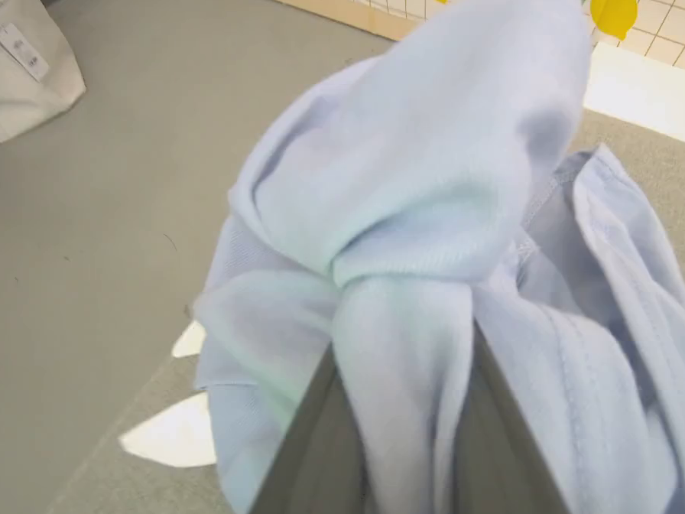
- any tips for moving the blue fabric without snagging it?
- Grip a thick fold, lift slowly
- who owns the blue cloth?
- Can't tell who owns it from a photo.
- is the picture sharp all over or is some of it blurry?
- Some of it is blurry, especially the part nearest the camera.
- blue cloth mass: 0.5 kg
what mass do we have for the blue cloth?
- The blue cloth's mass is given as 0.5 kg.
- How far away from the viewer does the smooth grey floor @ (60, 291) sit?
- 73.8 centimetres
